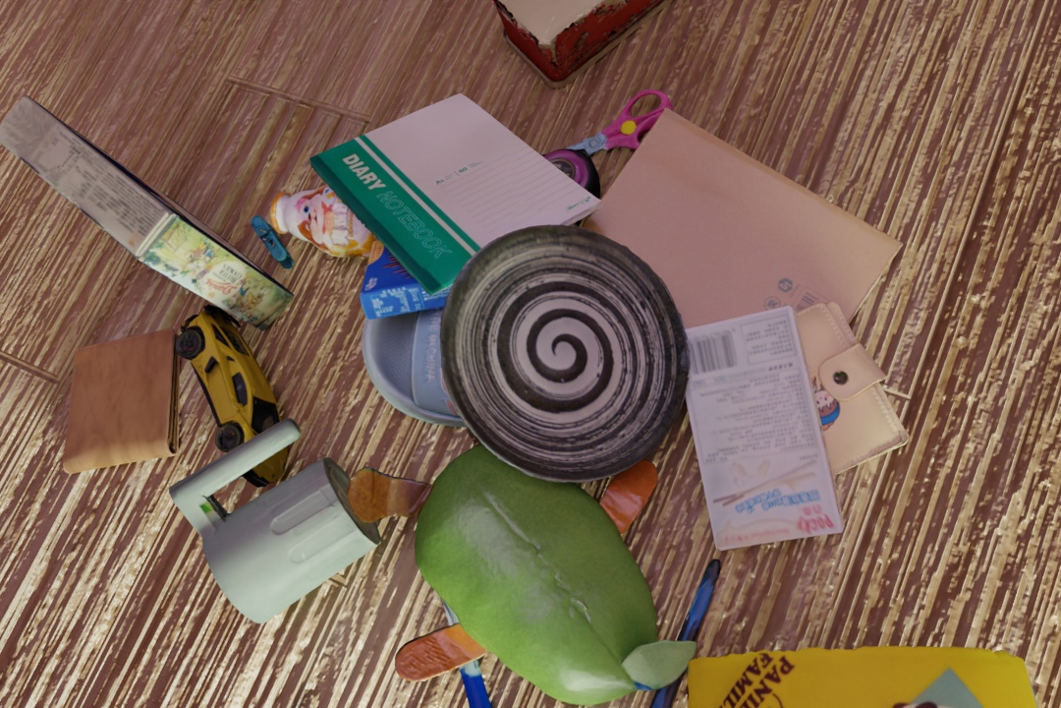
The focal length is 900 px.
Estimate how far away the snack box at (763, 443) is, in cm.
62.5
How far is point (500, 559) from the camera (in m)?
0.573
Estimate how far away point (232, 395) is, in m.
0.701
